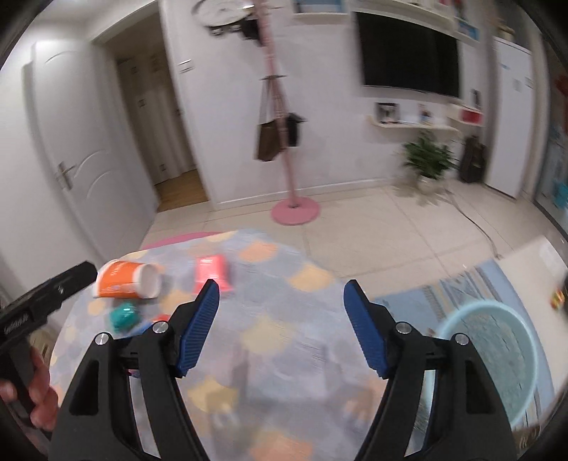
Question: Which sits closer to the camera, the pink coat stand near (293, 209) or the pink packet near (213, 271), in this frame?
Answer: the pink packet

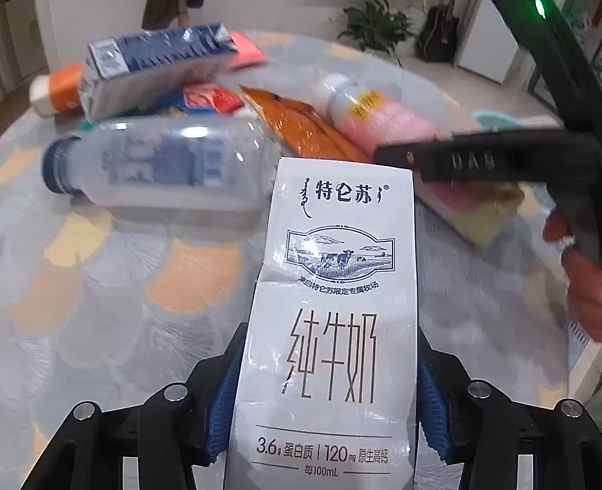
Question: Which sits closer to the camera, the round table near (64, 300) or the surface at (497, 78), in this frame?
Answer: the round table near (64, 300)

